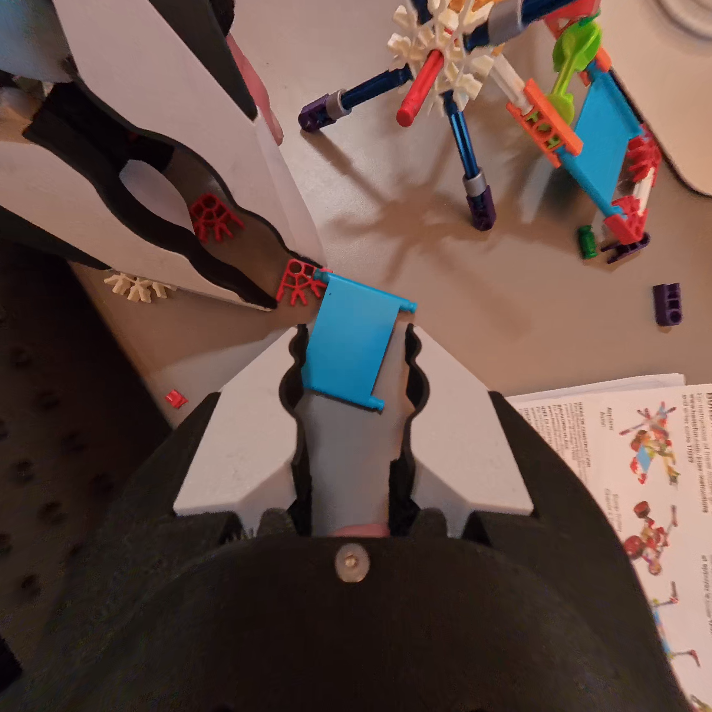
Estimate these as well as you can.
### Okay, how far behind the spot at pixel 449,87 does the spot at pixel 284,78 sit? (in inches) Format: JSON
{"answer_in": 2.0}

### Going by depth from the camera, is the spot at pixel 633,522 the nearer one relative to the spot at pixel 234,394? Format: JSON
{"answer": false}

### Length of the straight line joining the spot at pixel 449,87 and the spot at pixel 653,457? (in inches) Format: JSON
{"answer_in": 7.5}

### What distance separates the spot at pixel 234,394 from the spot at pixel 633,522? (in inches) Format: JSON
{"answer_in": 7.6}

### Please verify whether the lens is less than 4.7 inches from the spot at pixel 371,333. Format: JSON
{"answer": false}

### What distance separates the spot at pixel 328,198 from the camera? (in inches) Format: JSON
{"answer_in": 6.4}

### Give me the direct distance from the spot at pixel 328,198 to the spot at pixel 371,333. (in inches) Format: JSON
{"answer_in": 3.1}

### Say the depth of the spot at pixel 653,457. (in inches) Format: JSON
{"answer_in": 5.8}

